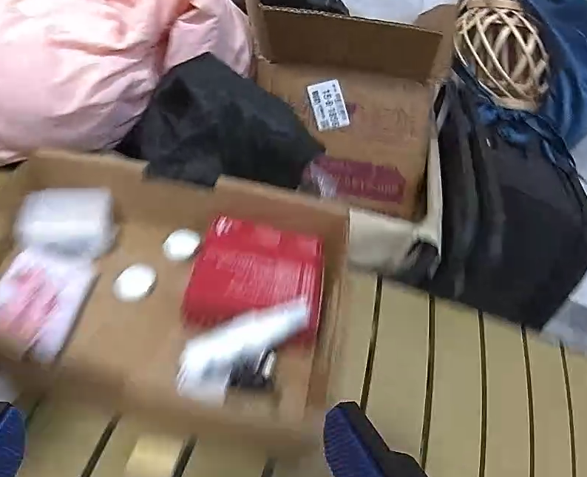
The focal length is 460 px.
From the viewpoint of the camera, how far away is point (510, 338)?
423 millimetres

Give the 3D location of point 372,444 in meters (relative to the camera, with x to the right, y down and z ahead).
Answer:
(0.019, 0.043, 0.091)

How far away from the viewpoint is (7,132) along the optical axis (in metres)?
0.397

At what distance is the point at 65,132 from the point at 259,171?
203 mm

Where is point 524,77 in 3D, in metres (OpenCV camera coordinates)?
(0.395, -0.264, 0.649)

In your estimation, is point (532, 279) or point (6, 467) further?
point (532, 279)

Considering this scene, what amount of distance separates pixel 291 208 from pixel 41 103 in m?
0.264

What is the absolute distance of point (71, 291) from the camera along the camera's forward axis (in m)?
0.334

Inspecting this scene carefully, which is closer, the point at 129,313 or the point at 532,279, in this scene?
the point at 129,313

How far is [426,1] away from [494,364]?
621 mm

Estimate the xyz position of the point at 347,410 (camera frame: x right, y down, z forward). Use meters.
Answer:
(0.014, 0.040, 0.104)

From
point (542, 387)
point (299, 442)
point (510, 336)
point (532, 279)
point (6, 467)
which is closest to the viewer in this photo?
point (6, 467)

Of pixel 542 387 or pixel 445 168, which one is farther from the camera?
pixel 445 168

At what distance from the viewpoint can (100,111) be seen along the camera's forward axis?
42.1 centimetres

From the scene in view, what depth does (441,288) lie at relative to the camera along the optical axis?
452 millimetres

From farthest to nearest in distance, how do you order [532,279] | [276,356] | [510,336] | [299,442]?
[532,279] → [510,336] → [276,356] → [299,442]

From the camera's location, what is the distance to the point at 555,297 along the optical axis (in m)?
0.637

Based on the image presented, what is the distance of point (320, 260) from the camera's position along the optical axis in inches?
15.22

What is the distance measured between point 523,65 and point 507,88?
0.170 feet

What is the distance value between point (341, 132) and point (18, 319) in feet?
1.357

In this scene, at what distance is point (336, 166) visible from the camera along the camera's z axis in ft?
1.834

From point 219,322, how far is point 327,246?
12.0 cm

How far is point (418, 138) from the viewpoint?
0.540 metres
